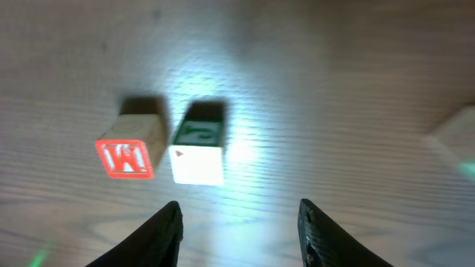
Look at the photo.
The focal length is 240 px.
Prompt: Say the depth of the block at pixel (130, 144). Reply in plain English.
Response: The block at pixel (130, 144) sits about 13.8 cm away.

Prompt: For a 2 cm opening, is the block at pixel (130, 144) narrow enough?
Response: No

